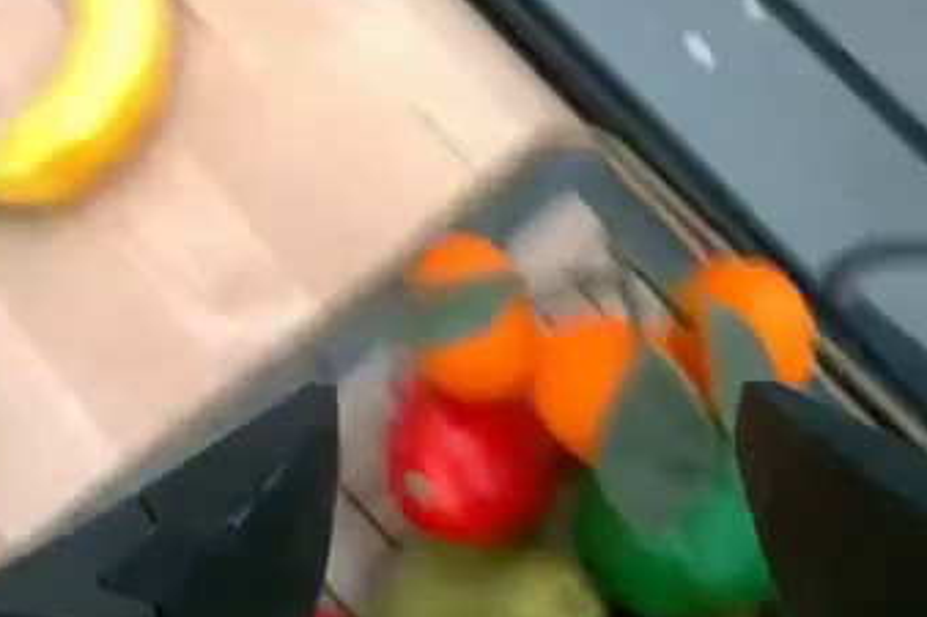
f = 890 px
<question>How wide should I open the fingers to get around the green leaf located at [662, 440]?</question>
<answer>1.2in</answer>
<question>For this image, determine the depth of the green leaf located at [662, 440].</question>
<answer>8.7in</answer>
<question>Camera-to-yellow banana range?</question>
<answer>13.2in</answer>
